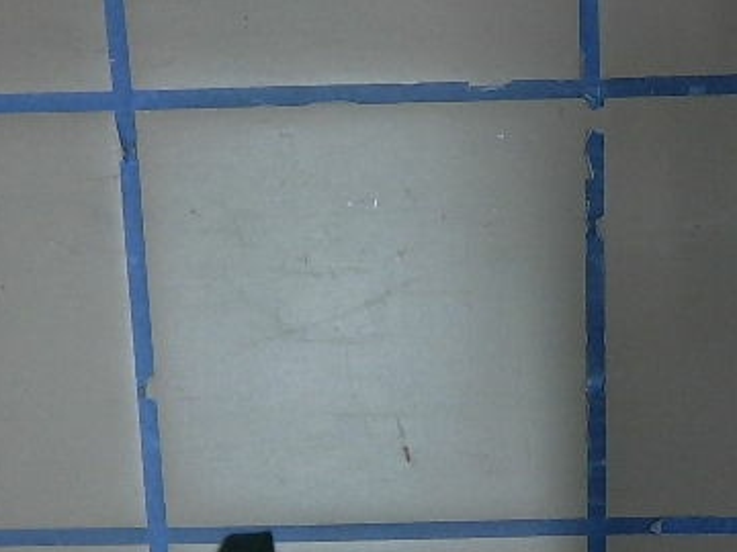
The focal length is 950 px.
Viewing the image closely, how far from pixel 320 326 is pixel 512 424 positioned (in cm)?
11.5

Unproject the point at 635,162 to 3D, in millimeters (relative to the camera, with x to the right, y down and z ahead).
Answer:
(136, -58, 469)

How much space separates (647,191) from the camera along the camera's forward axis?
0.472 metres

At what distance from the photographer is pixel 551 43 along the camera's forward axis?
0.461 meters

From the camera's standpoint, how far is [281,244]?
50.2 centimetres

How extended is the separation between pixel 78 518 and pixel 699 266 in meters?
0.362

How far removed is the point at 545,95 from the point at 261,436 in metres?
0.237

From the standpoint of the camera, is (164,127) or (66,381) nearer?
(164,127)

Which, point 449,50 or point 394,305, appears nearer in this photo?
point 449,50

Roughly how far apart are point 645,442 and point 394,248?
0.560 feet

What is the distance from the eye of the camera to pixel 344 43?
1.557 ft

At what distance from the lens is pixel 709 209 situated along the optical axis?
0.470m

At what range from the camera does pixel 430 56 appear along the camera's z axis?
470 mm

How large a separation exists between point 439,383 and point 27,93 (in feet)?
0.846

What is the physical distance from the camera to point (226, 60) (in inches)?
19.05

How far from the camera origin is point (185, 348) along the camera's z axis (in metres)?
0.522

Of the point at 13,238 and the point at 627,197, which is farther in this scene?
the point at 13,238

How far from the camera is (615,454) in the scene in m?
0.506

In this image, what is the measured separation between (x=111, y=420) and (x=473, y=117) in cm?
25.3

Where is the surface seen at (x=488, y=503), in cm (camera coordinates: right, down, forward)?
(6.5, 12.4, 52.1)

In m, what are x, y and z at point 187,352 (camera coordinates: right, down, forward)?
(-0.095, 0.040, 0.522)
